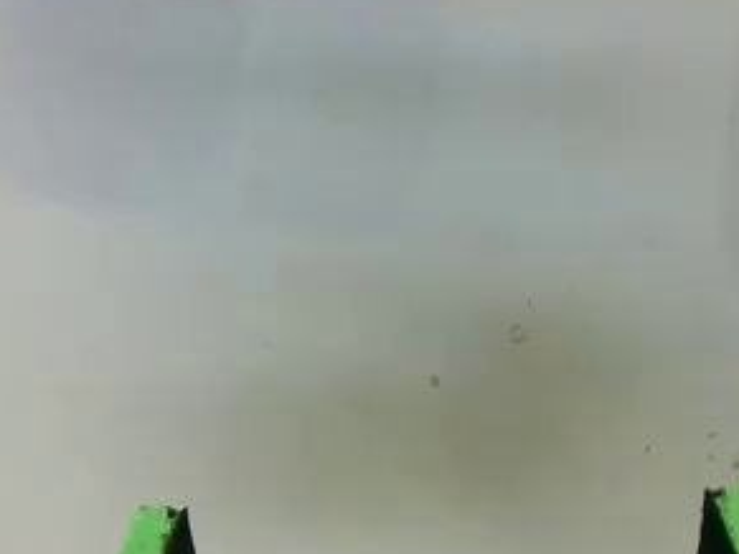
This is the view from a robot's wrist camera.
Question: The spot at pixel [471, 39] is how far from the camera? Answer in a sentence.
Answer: The z-distance from the camera to the spot at pixel [471, 39] is 23.3 cm.

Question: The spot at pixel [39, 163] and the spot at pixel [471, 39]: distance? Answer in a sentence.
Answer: In the real scene, the spot at pixel [39, 163] and the spot at pixel [471, 39] are separated by 12.1 cm, point to point.

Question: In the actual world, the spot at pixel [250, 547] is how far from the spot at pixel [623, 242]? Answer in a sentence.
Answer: The direct distance between the spot at pixel [250, 547] and the spot at pixel [623, 242] works out to 13.7 cm.

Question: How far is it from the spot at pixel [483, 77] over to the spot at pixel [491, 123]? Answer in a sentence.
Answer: The 3D distance between the spot at pixel [483, 77] and the spot at pixel [491, 123] comes to 1.2 cm.

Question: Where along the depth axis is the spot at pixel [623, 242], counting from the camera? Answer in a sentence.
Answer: The depth at the spot at pixel [623, 242] is 24.2 cm.

